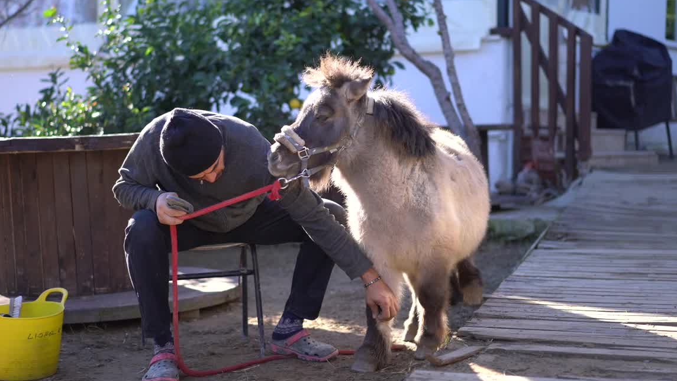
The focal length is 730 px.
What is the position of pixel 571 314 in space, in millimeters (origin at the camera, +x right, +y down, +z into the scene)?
(1098, 585, 3455)

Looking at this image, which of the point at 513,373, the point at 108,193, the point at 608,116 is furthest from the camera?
the point at 608,116

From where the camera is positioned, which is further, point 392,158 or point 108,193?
point 108,193

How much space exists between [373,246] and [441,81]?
3.23 meters

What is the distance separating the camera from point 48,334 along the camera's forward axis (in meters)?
3.24

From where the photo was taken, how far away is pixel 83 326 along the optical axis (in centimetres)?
426

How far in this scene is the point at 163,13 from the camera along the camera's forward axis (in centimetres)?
710

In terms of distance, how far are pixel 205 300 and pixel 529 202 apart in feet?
14.7

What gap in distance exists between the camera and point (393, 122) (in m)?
3.24

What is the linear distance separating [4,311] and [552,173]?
633 centimetres

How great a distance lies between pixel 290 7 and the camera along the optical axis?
690 cm

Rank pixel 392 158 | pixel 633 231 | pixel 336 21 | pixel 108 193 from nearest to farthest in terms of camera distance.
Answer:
1. pixel 392 158
2. pixel 108 193
3. pixel 633 231
4. pixel 336 21

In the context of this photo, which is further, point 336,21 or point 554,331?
point 336,21

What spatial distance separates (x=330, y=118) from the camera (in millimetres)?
3134

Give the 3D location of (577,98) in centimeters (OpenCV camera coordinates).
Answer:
(333, -128, 1020)

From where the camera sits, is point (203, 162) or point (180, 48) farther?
point (180, 48)

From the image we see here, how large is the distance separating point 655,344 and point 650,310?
0.56 m

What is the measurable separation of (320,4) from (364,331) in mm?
3436

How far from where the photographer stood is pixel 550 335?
3.12m

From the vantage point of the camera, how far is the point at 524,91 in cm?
977

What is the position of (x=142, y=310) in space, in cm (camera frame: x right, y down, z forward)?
(-89, 54, 329)

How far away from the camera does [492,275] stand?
5.57m

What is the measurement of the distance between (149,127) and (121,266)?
1.28 m
